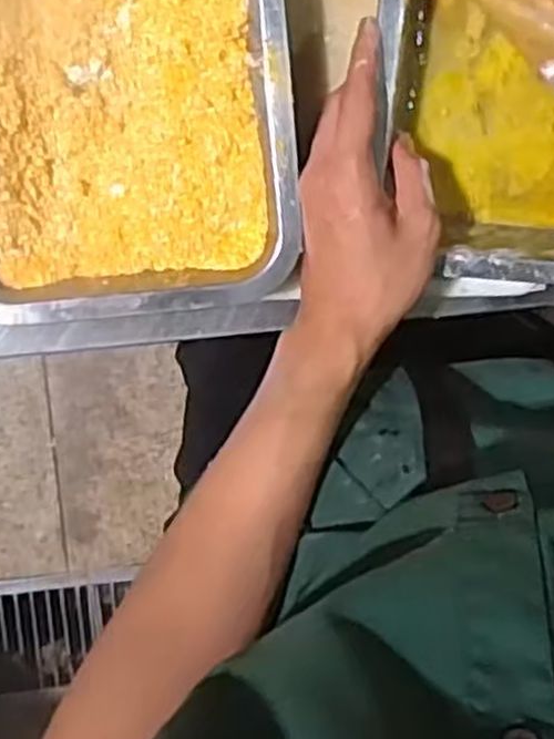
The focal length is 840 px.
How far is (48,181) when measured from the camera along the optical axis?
0.469 metres

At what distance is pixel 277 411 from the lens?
0.410 meters

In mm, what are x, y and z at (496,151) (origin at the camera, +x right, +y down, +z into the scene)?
(130, -130, 490)

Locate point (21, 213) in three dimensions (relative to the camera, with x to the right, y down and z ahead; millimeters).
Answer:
(-143, -88, 461)

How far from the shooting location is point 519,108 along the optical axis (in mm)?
484

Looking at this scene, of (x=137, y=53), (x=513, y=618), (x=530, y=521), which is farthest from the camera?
(x=137, y=53)

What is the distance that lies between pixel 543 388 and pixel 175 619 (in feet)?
0.764

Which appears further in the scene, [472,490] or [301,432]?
[301,432]

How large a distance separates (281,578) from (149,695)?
0.079 metres

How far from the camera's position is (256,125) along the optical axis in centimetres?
44.8

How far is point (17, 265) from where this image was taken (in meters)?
0.462

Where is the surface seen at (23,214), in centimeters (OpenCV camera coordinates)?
(-14.2, -8.7, 46.2)

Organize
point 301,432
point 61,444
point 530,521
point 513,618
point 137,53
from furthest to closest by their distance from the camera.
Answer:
point 61,444
point 137,53
point 301,432
point 530,521
point 513,618

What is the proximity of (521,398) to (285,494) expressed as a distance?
0.152 metres

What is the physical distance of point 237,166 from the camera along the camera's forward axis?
17.75 inches

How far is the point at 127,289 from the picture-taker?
0.460 meters

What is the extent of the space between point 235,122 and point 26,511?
1133mm

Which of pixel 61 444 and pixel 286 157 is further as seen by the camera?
pixel 61 444

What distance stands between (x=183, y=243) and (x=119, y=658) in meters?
0.213

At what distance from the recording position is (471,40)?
473 mm

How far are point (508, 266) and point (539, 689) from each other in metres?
0.247

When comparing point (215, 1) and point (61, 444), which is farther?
point (61, 444)

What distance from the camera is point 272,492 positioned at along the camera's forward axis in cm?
40.0
